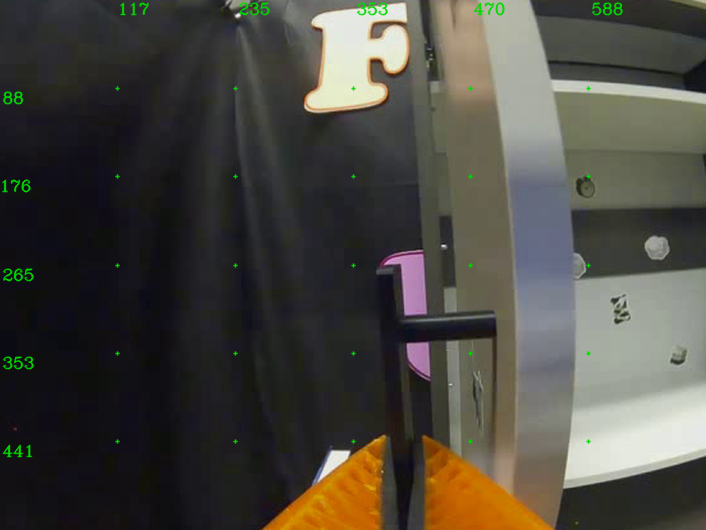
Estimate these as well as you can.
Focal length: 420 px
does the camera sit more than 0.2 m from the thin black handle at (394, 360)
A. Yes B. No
B. No
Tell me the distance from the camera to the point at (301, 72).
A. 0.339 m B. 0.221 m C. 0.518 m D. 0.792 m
D. 0.792 m
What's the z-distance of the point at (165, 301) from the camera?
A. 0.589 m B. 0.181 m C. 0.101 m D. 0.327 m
A. 0.589 m
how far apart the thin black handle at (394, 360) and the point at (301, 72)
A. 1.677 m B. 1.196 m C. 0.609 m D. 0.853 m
D. 0.853 m
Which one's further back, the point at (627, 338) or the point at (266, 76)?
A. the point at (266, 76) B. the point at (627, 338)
A. the point at (266, 76)
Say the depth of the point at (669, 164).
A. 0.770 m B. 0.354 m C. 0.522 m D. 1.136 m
C. 0.522 m
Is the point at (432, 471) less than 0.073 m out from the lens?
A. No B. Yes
A. No
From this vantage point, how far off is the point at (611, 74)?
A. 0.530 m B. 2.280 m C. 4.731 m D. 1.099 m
A. 0.530 m
